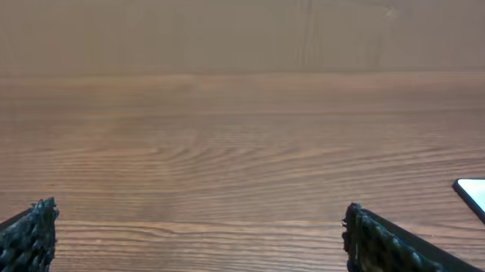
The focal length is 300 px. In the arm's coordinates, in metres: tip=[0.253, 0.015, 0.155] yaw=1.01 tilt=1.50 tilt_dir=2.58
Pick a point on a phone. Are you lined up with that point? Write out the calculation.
Phone: pixel (478, 189)
Going straight down, the gripper lands: below the picture
Error right in the picture ≈ 0.279 m
Error up in the picture ≈ 0.165 m
Picture right, in the arm's axes = (cos(yaw), sin(yaw)) = (cos(1.01), sin(1.01)) = (0.532, 0.847)
Picture up, in the arm's axes = (-sin(yaw), cos(yaw)) = (-0.847, 0.532)
Move = error right × picture right + error up × picture up = 0.279 × (0.532, 0.847) + 0.165 × (-0.847, 0.532) = (0.009, 0.324) m
New position = tip + move = (0.253, 0.015) + (0.009, 0.324) = (0.262, 0.339) m
Length of the move = √(0.009² + 0.324²) = 0.324 m
Lined up (within 0.02 m)? 0.324 ≥ 0.02, so no
